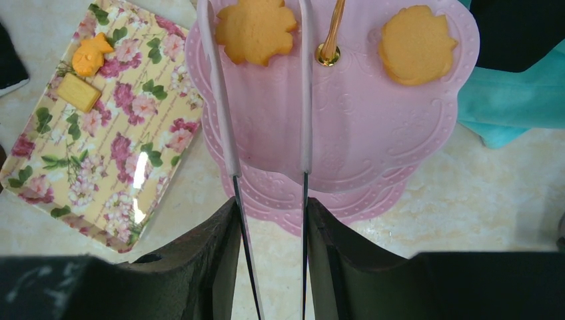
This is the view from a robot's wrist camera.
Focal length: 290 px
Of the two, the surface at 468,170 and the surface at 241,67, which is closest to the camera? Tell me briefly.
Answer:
The surface at 241,67.
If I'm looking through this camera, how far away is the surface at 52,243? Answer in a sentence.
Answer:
It's about 0.384 metres away.
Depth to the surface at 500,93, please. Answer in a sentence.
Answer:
It's about 0.293 metres away.
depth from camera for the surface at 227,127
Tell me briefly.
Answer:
Around 0.140 metres.
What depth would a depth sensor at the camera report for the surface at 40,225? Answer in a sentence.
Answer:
I'd estimate 0.386 metres.
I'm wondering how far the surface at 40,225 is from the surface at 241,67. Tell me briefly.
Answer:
Close to 0.404 metres.
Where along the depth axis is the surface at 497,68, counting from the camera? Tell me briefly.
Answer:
0.234 metres.
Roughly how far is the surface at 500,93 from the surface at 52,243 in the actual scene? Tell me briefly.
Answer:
Looks like 0.571 metres.
